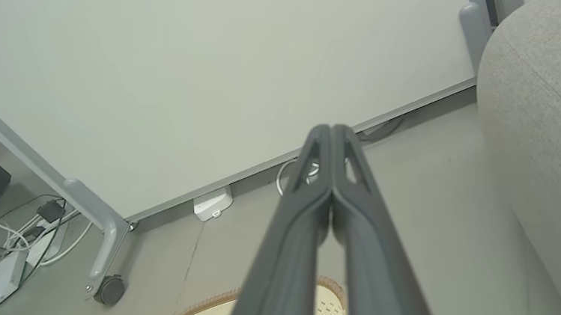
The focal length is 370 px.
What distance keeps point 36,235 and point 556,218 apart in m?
1.51

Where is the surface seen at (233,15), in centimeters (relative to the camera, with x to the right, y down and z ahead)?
(-8.7, -26.0, 66.3)

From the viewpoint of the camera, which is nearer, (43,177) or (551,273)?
(551,273)

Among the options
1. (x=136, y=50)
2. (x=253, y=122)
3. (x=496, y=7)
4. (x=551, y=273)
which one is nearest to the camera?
(x=551, y=273)

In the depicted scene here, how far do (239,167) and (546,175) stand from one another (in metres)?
0.70

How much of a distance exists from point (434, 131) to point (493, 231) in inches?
11.12

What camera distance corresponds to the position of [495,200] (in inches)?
23.41

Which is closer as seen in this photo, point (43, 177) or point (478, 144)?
point (478, 144)

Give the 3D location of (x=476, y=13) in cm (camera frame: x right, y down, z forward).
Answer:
(36.7, -27.0, 62.2)

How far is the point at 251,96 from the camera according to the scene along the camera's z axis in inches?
30.42

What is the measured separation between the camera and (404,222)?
26.03 inches

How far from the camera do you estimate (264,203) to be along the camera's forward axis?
2.969 feet

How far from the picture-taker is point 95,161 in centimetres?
90.6

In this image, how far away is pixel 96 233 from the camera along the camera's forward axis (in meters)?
1.23

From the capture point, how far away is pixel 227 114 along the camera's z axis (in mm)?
803

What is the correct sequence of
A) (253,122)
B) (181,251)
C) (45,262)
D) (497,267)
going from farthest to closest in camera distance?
(45,262), (181,251), (253,122), (497,267)

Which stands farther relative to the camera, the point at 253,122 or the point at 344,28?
the point at 253,122

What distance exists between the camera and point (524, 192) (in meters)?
0.34

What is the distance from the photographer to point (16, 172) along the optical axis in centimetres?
225.8

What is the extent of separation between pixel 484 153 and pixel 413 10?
0.31m

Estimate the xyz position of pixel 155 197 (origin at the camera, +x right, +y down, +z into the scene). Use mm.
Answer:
(-306, 96, 975)

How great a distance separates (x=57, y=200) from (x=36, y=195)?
507 millimetres

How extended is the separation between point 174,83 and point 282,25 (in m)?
0.25
